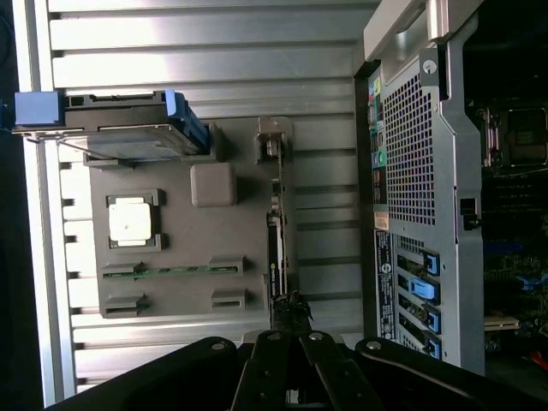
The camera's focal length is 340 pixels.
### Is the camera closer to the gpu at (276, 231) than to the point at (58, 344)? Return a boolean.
True

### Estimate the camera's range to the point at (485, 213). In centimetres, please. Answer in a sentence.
In this image, the depth of the point at (485, 213) is roughly 36.5 cm.

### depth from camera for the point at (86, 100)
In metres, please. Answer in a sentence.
Seen from the camera, the point at (86, 100) lies at a depth of 0.213 m.

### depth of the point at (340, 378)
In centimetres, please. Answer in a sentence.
From the viewpoint of this photo, the point at (340, 378) is 8.2 cm away.

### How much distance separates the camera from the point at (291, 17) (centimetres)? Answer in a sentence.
The point at (291, 17) appears at a camera distance of 37.2 cm.

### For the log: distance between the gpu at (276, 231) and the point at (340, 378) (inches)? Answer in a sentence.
The gpu at (276, 231) and the point at (340, 378) sit about 8.5 in from each other.

